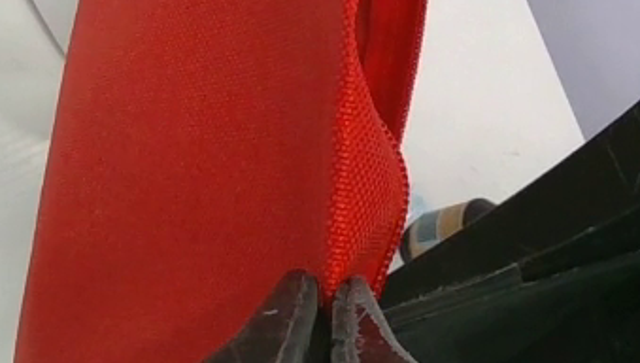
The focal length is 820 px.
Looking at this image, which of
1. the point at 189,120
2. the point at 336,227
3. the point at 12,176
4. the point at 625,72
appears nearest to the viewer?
the point at 336,227

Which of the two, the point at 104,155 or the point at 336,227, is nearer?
the point at 336,227

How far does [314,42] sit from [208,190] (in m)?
0.036

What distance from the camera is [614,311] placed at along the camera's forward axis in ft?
0.597

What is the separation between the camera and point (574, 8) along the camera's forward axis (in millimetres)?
787

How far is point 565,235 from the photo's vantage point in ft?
0.565

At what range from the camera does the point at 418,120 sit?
24.60 inches

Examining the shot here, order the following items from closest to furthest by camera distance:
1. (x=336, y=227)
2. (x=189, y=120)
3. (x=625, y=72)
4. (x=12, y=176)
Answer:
(x=336, y=227)
(x=189, y=120)
(x=12, y=176)
(x=625, y=72)

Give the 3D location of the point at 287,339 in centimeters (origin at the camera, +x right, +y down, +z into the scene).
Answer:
(-0.4, 2.1, 10.7)

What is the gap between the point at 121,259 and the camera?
17.7 centimetres

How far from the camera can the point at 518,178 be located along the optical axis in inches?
27.42

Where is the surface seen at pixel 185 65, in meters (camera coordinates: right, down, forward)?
(-0.027, -0.023, 0.165)

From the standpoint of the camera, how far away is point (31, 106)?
42.4 cm

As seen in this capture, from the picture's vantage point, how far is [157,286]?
16.9cm

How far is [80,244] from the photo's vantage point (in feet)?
0.616

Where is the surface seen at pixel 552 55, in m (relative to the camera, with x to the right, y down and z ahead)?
(0.235, -0.127, 0.818)

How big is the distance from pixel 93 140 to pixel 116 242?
2.4cm

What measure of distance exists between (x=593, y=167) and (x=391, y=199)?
0.050m

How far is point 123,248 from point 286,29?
0.202 ft

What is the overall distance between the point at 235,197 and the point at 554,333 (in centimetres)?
9.0

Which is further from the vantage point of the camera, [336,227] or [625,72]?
[625,72]

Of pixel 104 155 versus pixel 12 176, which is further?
pixel 12 176

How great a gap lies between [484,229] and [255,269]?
0.192ft
